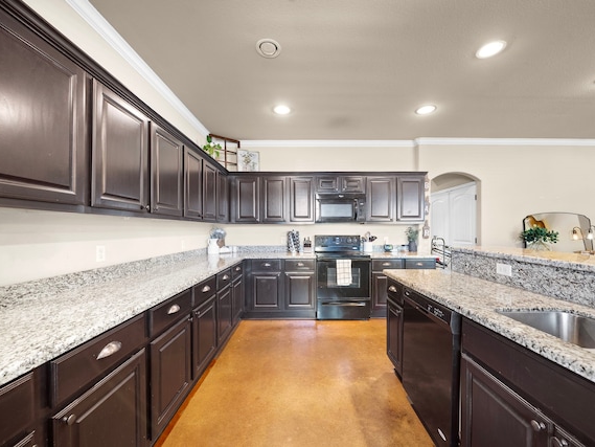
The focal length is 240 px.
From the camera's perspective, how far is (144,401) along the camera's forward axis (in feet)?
4.35

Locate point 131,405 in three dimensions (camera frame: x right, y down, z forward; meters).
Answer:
(-0.82, 0.89, 1.21)

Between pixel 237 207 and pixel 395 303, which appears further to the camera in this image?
pixel 237 207

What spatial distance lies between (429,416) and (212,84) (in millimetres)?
3206

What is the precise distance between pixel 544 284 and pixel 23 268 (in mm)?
2864

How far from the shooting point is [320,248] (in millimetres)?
3833

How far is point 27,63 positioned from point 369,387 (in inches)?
110

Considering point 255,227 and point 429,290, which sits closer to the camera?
point 429,290

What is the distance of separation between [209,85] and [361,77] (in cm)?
151

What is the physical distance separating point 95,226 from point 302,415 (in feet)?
6.54

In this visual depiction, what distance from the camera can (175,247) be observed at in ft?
9.30

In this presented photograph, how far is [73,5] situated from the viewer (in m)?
1.57

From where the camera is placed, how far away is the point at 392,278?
2.02 metres

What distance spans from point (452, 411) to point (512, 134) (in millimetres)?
4224

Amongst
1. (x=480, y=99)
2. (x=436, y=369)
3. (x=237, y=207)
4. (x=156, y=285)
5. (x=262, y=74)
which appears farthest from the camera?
(x=237, y=207)

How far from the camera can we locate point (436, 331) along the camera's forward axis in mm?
1347

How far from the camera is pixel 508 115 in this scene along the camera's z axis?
3.01 m

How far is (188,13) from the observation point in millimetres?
1631

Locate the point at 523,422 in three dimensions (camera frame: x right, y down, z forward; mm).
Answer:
(806, 707, 831)

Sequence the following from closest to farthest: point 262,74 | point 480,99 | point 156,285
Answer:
1. point 156,285
2. point 262,74
3. point 480,99

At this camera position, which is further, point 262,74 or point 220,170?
point 220,170

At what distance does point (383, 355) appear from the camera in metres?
2.47

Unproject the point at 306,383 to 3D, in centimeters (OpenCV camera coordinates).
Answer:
(8, 136, 204)
